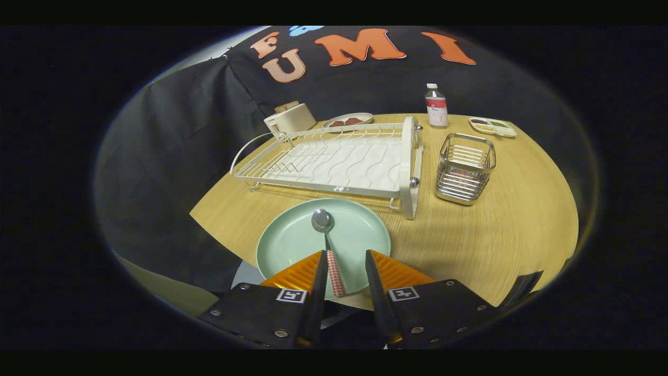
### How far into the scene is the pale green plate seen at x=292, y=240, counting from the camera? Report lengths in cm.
24.0 cm

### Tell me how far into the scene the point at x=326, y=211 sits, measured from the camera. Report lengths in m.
0.247 m

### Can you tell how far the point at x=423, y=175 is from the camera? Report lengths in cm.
26.1 cm

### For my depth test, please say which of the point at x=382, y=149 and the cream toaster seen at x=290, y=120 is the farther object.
the cream toaster seen at x=290, y=120

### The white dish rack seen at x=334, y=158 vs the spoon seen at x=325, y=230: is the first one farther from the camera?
yes

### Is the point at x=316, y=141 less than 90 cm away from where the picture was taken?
yes

